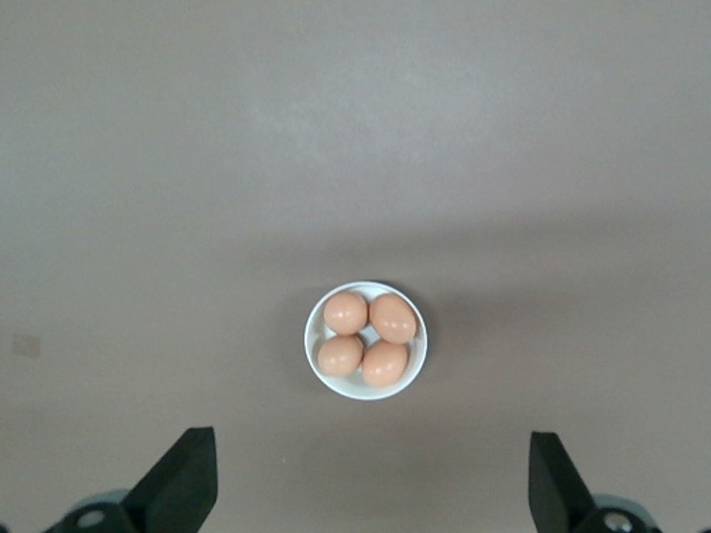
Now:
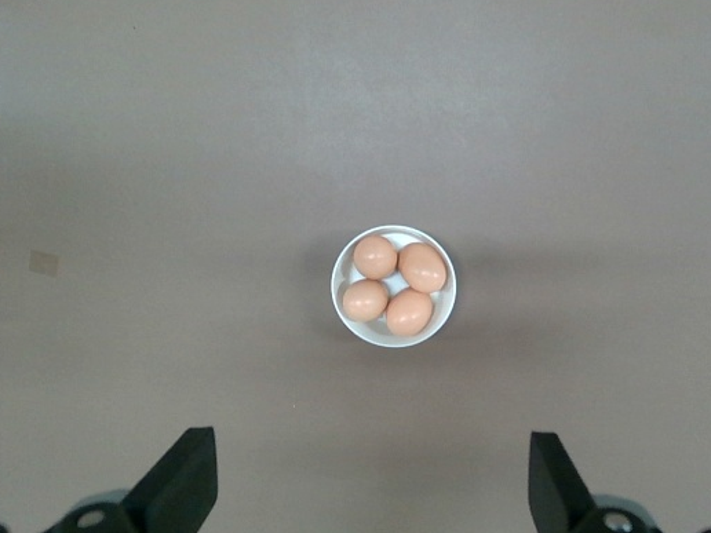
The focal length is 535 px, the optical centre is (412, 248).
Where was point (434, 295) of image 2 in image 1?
[409, 342]
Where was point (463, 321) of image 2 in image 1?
[441, 363]
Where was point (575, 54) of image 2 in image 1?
[523, 94]
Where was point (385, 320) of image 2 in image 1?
[361, 373]
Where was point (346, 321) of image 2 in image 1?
[323, 378]
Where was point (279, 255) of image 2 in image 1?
[253, 317]
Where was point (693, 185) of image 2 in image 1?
[654, 210]
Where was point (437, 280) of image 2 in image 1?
[407, 330]
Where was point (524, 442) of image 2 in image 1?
[513, 476]
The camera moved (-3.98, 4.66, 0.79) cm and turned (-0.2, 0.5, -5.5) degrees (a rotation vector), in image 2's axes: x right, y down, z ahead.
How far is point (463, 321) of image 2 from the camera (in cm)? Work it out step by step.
In image 1: (441, 363)
Lens distortion: small
With the camera's turn undone = (441, 363) rotated by (0.2, -0.5, 5.5) degrees = (425, 363)
Shift in y = 363 − 321 = 42 px
Pixels from centre = 363 − 248 = 115 px
Depth = (focal length × move down − pixels from centre × move ahead) / shift = (535 × 4.66 − 115 × 0.79) / 42 = (2493.1 − 90.85) / 42 = 2402.25 / 42 = 57.2 cm
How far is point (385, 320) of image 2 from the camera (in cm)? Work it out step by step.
In image 1: (361, 373)
Lens distortion: small
With the camera's turn undone = (361, 373) rotated by (0.2, -0.5, 5.5) degrees = (345, 365)
Shift in y = 365 − 320 = 45 px
Pixels from centre = 365 − 248 = 117 px
Depth = (focal length × move down − pixels from centre × move ahead) / shift = (535 × 4.66 − 117 × 0.79) / 45 = (2493.1 − 92.43) / 45 = 2400.67 / 45 = 53.3 cm
